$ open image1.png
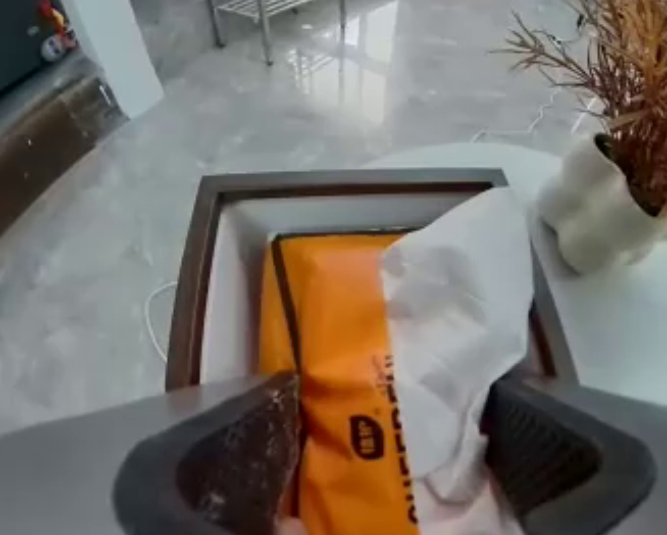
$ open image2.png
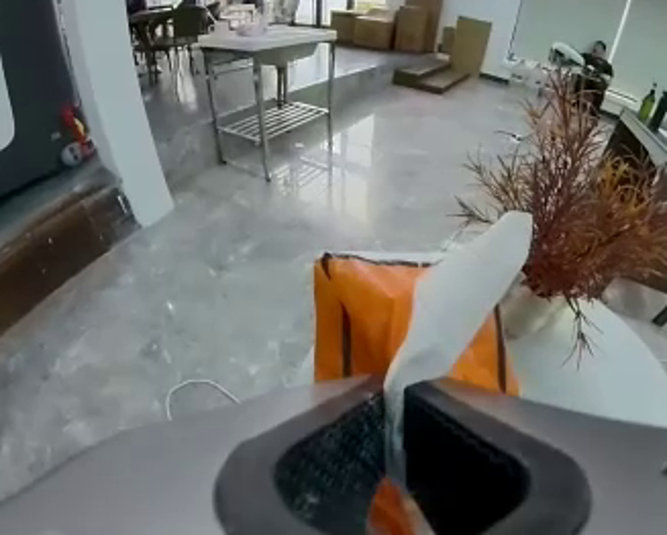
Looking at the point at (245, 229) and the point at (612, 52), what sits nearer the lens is the point at (245, 229).
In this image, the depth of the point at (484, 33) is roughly 366 cm.
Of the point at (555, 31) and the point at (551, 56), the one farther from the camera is the point at (555, 31).
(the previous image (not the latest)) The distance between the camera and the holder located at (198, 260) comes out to 10 cm.
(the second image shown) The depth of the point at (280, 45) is 138 cm.
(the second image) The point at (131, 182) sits 134 cm from the camera.
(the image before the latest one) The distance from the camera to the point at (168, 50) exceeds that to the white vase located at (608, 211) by 117 cm.
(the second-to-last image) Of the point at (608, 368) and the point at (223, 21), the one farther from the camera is the point at (223, 21).
